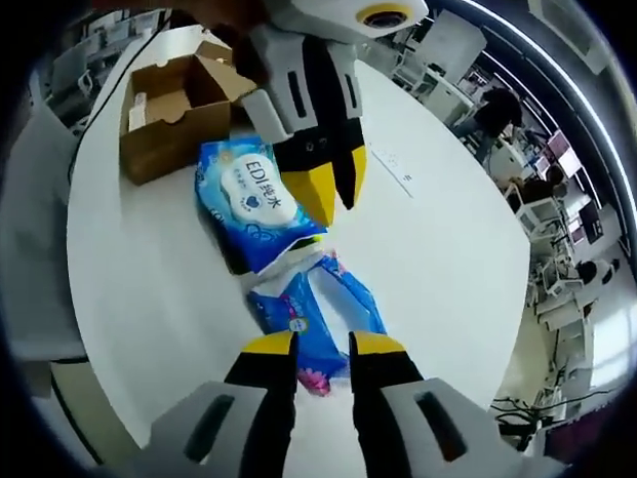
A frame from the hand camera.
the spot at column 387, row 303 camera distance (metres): 0.260
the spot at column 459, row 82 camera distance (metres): 3.216
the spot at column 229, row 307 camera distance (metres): 0.203
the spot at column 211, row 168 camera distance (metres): 0.233
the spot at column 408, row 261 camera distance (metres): 0.303
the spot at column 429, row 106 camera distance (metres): 2.255
